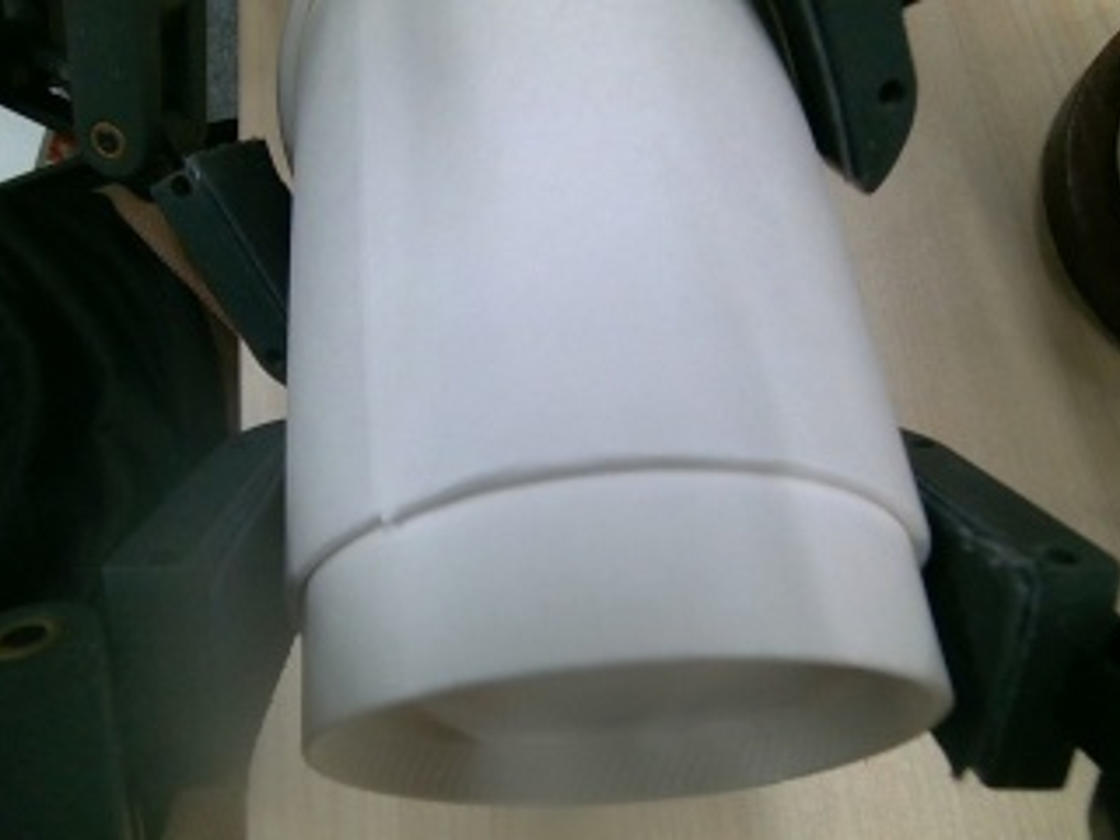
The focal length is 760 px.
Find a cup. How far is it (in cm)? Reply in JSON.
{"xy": [589, 351], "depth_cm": 5.6}
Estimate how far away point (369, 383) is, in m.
0.06
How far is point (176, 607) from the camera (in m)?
0.06
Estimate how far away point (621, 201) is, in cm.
6.2
